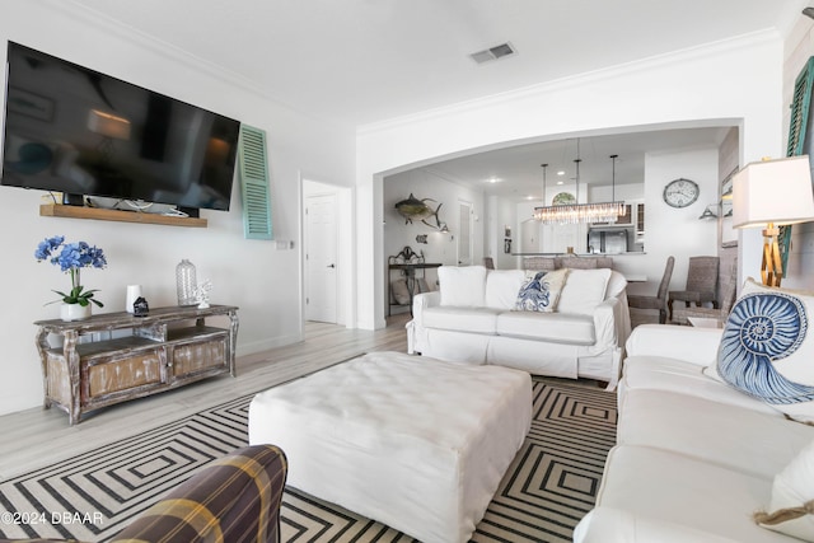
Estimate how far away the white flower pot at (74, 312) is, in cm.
254.9
